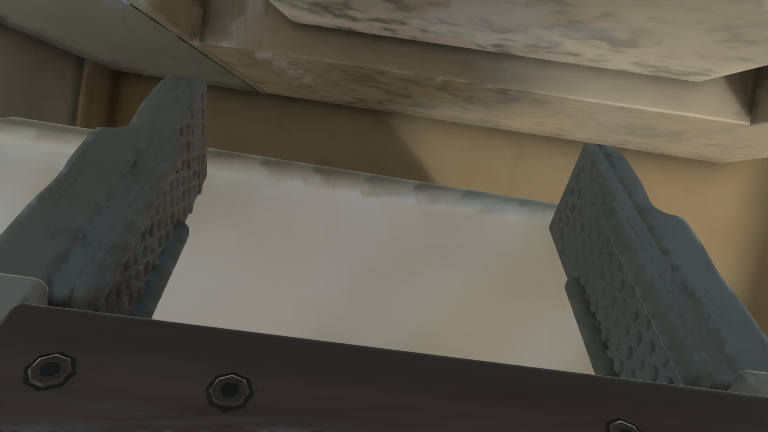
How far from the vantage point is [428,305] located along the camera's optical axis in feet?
0.912

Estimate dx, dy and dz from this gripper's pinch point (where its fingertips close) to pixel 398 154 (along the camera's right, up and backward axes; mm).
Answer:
(18, 68, -634)

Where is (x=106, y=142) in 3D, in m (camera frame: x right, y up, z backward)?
(-0.052, 0.014, -0.110)

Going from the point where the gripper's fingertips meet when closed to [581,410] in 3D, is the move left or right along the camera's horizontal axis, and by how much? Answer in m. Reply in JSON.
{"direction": "right", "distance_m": 0.020}

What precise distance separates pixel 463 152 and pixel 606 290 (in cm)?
66.5

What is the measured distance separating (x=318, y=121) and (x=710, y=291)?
2.349 feet

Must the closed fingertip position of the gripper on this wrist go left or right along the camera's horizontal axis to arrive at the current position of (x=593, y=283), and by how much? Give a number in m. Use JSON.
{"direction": "right", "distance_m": 0.045}

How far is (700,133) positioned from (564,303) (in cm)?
40.4

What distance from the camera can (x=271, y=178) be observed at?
0.922ft

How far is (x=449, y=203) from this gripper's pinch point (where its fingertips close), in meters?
0.128

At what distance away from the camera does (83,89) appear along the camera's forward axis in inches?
29.00

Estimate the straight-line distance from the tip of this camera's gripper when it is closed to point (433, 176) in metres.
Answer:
0.636

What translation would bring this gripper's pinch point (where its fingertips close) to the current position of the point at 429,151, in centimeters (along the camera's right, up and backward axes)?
(5.9, 7.2, -63.1)

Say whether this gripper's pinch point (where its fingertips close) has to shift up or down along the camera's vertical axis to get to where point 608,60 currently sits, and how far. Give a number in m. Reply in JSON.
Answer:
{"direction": "up", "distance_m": 0.112}

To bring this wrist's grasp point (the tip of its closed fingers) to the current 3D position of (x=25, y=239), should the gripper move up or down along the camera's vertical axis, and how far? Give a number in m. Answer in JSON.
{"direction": "down", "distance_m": 0.018}

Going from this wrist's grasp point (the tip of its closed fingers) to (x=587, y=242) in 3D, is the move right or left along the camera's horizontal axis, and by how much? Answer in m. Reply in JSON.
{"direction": "right", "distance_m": 0.046}

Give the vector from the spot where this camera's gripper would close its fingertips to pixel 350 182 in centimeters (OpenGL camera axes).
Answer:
(-1.8, 0.1, -12.7)

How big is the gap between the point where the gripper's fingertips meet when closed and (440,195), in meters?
0.128

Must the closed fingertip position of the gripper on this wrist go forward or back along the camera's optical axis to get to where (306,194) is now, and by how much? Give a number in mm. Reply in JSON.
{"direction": "forward", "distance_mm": 127}

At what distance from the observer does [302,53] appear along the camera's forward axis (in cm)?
52.9
